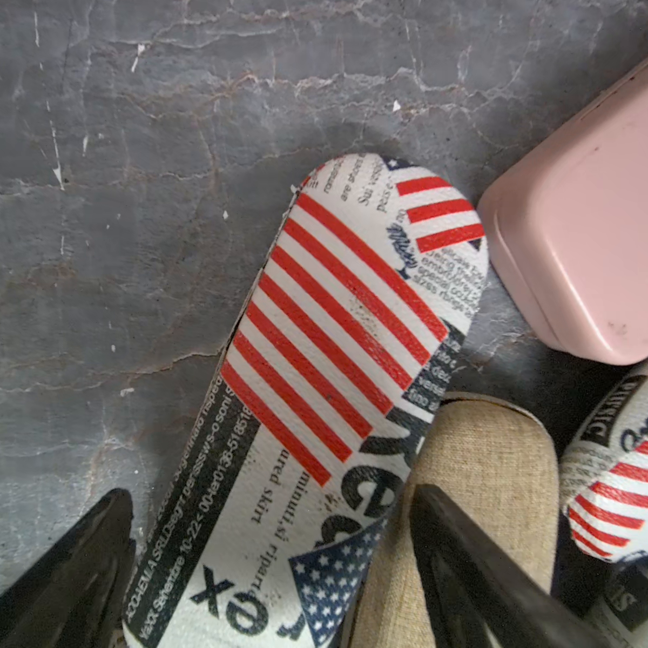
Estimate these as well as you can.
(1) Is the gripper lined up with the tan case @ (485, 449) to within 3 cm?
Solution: no
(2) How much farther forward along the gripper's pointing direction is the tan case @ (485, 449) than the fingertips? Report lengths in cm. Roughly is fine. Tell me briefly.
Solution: About 2 cm, forward only.
